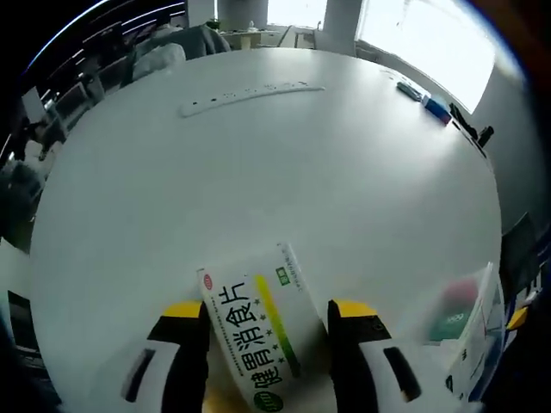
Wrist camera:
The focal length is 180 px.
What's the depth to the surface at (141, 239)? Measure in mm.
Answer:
~141 millimeters
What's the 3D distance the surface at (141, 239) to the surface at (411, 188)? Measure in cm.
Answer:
~32.6 centimeters
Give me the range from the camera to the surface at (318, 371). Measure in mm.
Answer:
~80 millimeters
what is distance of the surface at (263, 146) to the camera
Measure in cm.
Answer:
~20.3 centimeters
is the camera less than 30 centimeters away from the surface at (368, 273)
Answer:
Yes
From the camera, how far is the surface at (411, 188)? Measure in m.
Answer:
~0.192 meters
